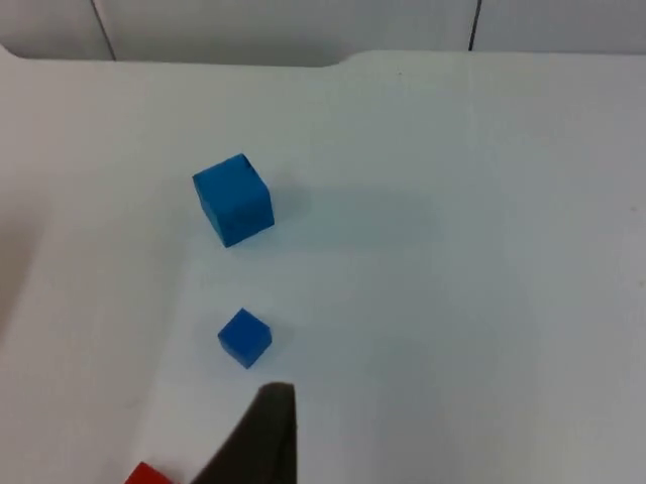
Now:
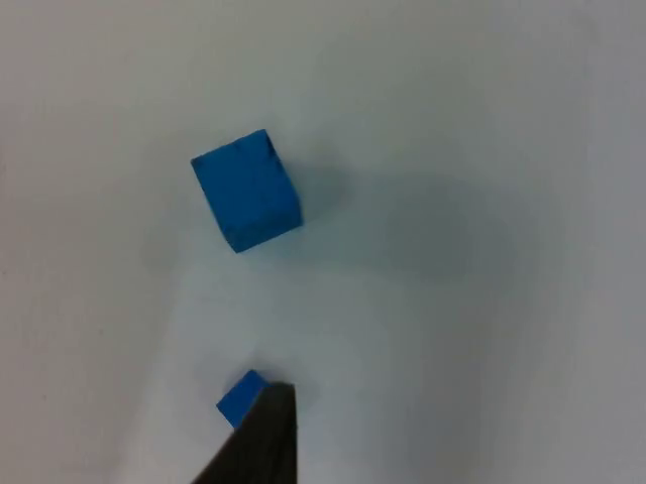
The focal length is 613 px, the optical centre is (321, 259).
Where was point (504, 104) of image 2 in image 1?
[408, 139]
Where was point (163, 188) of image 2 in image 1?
[171, 213]
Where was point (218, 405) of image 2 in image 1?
[220, 334]
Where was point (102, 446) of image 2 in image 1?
[133, 386]
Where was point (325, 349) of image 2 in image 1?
[300, 302]
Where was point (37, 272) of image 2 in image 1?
[80, 276]
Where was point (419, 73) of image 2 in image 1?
[347, 127]
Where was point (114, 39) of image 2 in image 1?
[132, 129]
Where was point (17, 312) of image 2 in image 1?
[65, 303]
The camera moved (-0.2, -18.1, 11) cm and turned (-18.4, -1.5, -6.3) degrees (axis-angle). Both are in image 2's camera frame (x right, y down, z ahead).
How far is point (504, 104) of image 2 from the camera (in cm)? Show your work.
In image 1: (408, 139)
Lens distortion: small
Without the rotation = (408, 139) rotated by (18.4, 1.5, 6.3) degrees = (463, -75)
Parallax in y = -75 − 104 = -179 px
Pixels from centre = -75 − 259 = -334 px
Depth = (focal length × move down − pixels from centre × move ahead) ÷ parallax = (613 × (-18.1) − (-334) × 11) ÷ (-179) = (-11095.3 − (-3674)) ÷ (-179) = -7421.3 ÷ (-179) = 41.5 cm
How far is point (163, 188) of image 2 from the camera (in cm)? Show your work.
In image 1: (171, 213)
Lens distortion: small
Without the rotation = (171, 213) rotated by (18.4, 1.5, 6.3) degrees = (194, -13)
Parallax in y = -13 − 188 = -201 px
Pixels from centre = -13 − 259 = -272 px
Depth = (focal length × move down − pixels from centre × move ahead) ÷ parallax = (613 × (-18.1) − (-272) × 11) ÷ (-201) = (-11095.3 − (-2992)) ÷ (-201) = -8103.3 ÷ (-201) = 40.3 cm
